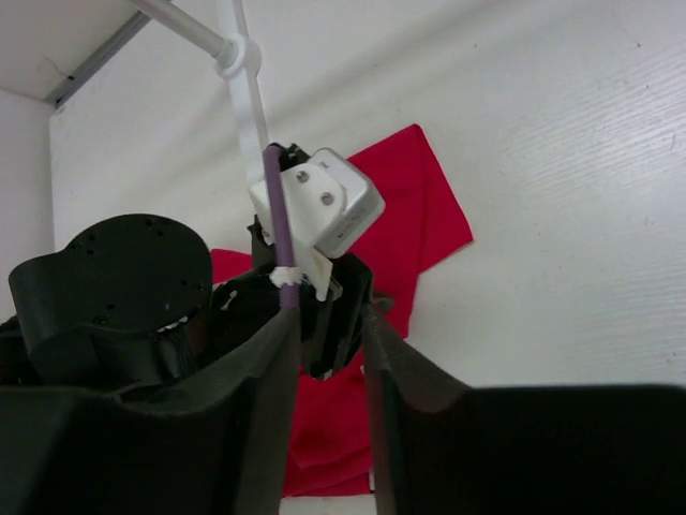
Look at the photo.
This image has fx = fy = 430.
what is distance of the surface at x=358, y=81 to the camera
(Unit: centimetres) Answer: 44.2 cm
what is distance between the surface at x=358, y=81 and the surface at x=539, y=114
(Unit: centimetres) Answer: 18.8 cm
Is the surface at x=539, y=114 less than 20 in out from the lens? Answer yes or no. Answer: yes
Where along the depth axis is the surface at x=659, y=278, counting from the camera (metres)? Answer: 0.293 m
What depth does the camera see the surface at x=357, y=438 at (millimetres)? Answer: 390 mm
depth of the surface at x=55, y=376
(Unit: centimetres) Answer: 16.0 cm
